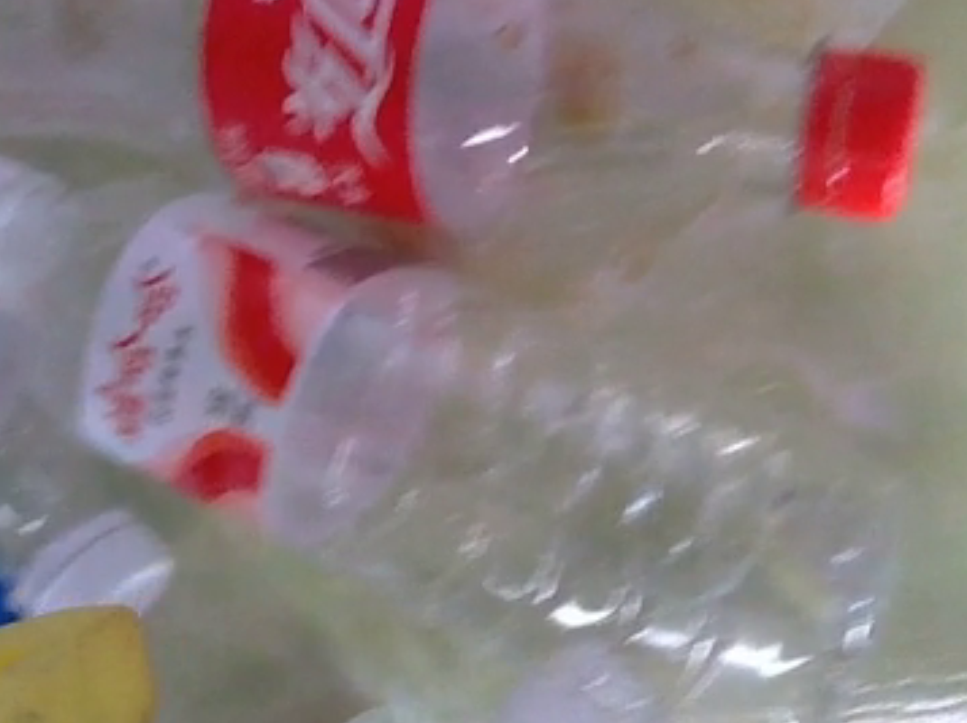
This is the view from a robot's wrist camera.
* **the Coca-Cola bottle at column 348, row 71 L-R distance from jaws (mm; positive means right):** -39
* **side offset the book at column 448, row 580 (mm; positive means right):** No book visible.
